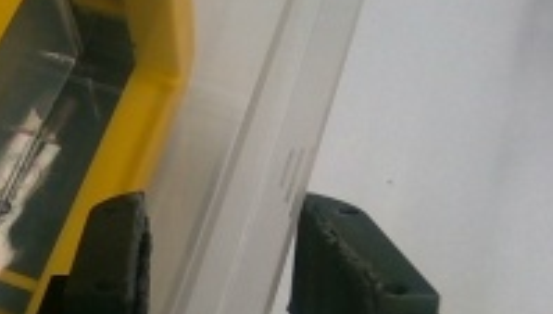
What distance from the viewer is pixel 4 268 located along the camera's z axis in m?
0.169

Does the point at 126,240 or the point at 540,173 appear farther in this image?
the point at 540,173

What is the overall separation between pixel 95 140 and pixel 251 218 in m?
0.112

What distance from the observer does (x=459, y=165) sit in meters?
0.219

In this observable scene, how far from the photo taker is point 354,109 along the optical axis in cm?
22.6

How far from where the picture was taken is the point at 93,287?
0.073 metres

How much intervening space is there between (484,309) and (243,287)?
5.10 inches

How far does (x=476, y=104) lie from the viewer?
0.231m

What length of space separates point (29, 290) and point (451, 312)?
0.130 m

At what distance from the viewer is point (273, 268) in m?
0.094

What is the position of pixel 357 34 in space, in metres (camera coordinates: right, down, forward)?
(0.029, -0.046, 0.242)

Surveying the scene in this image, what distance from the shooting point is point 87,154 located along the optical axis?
188mm

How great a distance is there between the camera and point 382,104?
0.228 m

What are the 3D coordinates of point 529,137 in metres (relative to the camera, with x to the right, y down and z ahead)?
(0.085, -0.006, 0.226)

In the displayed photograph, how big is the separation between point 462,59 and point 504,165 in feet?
0.142

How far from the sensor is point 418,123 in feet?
0.740

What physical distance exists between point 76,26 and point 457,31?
0.141 metres

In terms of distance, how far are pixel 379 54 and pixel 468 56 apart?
0.032 m

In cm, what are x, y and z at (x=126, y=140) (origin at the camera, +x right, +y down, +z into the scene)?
(-4.8, -0.5, 18.6)
